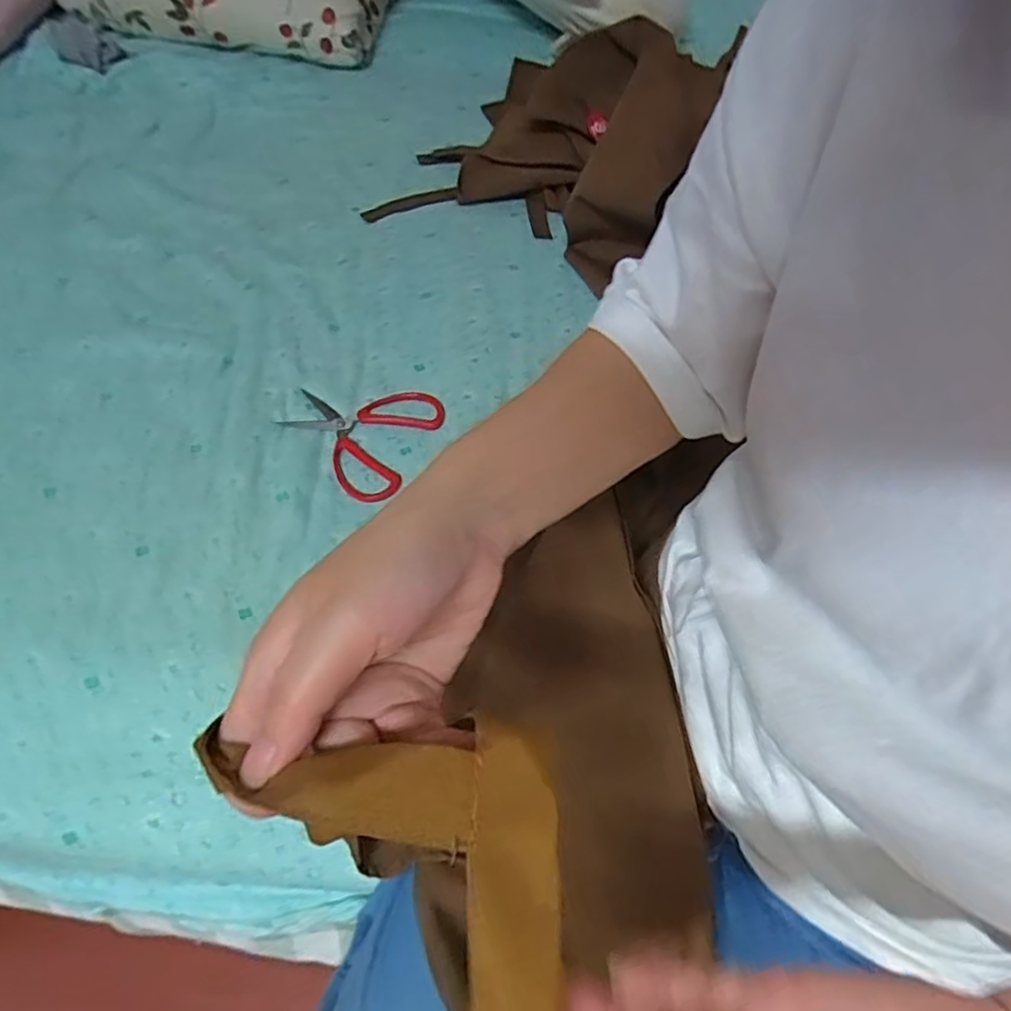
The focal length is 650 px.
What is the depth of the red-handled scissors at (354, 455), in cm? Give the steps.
Edge pixels: (276, 424), (444, 424)
Real size parallel to the image plane ~ 17.3 cm
Size in pixels = 444 - 276 = 168 px
Depth = focal length * real size / size in pixels = 650 * 17.3 / 168 = 66.9 cm
